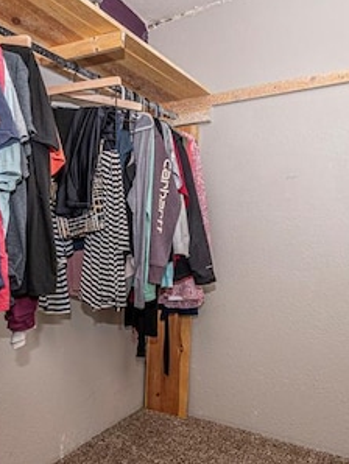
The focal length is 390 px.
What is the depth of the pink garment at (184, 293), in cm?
199.3
